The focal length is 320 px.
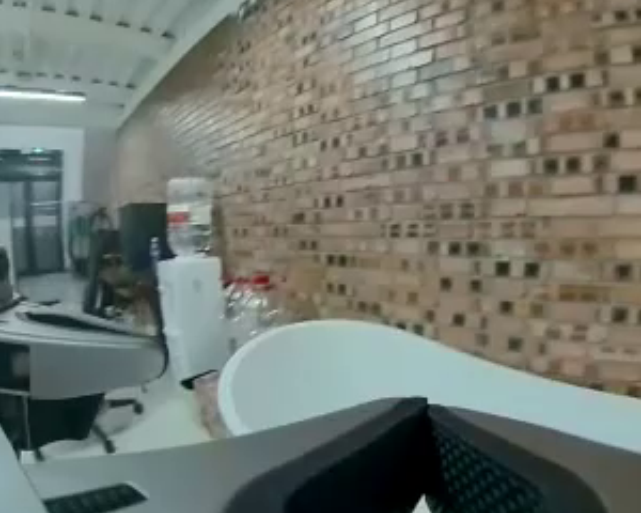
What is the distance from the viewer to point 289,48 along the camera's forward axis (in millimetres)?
1520

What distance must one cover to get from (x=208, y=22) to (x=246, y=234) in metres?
1.789

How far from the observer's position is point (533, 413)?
0.745 metres

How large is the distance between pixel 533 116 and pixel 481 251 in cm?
45.0

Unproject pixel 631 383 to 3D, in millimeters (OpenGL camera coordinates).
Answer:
(851, -400, -611)

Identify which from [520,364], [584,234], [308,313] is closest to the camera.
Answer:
[584,234]

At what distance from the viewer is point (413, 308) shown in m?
1.140

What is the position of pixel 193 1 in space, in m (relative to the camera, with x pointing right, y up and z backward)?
(-1.273, 2.164, -2.438)

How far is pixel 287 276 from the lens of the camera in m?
1.671

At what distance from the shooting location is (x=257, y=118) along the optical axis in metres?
1.753

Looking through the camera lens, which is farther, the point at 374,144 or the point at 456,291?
the point at 374,144

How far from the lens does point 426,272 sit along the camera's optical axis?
1.081 m

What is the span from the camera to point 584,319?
0.706 m

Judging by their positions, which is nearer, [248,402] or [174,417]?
[248,402]

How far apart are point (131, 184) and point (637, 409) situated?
4.807m

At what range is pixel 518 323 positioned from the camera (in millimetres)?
858

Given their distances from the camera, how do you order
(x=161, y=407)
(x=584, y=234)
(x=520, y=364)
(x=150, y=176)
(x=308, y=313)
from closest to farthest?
(x=584, y=234) → (x=520, y=364) → (x=308, y=313) → (x=161, y=407) → (x=150, y=176)

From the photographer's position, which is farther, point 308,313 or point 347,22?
point 308,313

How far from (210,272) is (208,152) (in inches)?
33.27

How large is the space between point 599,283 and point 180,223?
6.597 feet

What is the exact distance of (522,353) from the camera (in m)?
0.856

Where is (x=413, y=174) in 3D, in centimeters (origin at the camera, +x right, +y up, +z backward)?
(31.5, 29.1, -107.4)

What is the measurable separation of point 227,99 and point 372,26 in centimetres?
117.5
